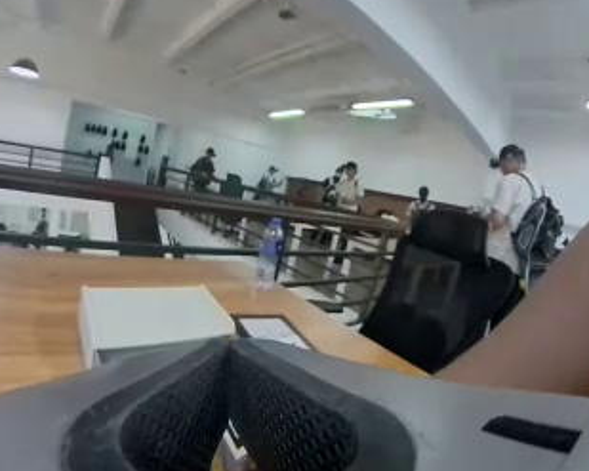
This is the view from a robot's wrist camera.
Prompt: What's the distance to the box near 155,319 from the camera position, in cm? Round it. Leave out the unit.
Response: 45

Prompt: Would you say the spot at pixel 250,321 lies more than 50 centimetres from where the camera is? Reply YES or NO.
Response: YES.

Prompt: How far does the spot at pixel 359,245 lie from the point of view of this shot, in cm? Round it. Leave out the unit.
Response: 292

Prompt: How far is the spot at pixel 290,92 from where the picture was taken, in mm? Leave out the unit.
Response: 5740

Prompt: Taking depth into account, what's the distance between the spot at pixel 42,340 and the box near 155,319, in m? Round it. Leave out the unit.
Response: 0.20

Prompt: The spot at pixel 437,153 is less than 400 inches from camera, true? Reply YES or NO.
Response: YES.

